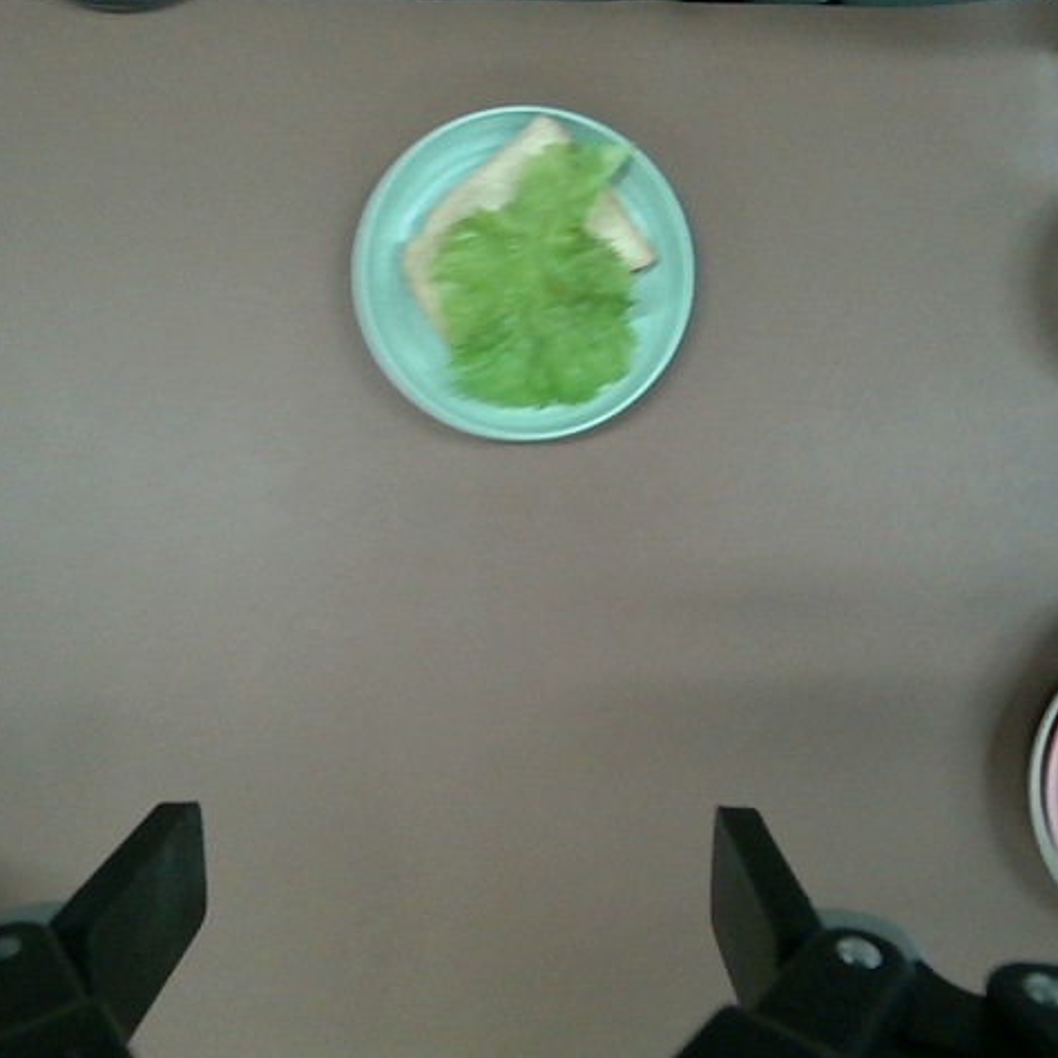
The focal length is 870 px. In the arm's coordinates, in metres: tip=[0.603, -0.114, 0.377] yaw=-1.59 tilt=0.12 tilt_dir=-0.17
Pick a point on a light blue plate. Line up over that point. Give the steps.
Light blue plate: at (402, 342)
Where the gripper would land: (485, 652)
Gap right in the picture ≈ -0.047 m
Gap up in the picture ≈ 0.187 m
Picture right, in the arm's axes = (cos(yaw), sin(yaw)) = (cos(-1.59), sin(-1.59)) = (-0.019, -1.000)
Picture up, in the arm's axes = (-sin(yaw), cos(yaw)) = (1.000, -0.019)
Move = gap right × picture right + gap up × picture up = -0.047 × (-0.019, -1.000) + 0.187 × (1.000, -0.019) = (0.188, 0.043) m
Target = tip + move = (0.603, -0.114) + (0.188, 0.043) = (0.791, -0.071) m
Distance to move = √(0.188² + 0.043²) = 0.193 m
Lined up before moving (within 0.02 m)? 0.193 ≥ 0.02, so no
